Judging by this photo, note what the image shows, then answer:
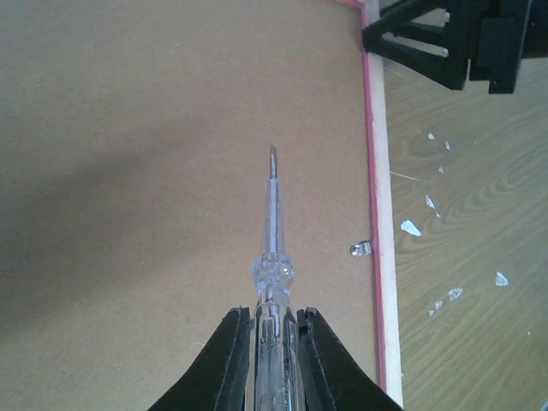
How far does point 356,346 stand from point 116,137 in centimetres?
19.9

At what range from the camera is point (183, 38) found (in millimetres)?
202

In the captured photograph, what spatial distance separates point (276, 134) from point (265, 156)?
0.017 metres

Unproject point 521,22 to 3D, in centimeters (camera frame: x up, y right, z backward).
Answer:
(10.0, 13.3, -17.8)

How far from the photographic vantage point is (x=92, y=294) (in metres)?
0.164

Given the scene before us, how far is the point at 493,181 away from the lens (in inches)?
12.95

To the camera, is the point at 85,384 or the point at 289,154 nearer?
the point at 85,384

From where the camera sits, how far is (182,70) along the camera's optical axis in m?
0.198

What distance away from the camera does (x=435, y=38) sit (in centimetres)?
24.9

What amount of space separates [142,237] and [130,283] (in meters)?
0.024

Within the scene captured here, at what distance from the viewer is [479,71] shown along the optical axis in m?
0.207

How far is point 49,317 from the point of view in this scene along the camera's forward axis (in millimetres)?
155

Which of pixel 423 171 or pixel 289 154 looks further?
pixel 423 171

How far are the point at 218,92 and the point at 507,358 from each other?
32.9 centimetres

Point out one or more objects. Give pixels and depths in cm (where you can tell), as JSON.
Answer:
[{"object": "clear-handled screwdriver", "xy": [272, 258]}, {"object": "small metal clip", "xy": [361, 248], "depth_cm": 23.9}]

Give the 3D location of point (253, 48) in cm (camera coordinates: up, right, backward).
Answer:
(10.7, -1.3, -22.2)

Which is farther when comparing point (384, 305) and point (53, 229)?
point (384, 305)

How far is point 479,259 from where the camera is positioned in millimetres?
300
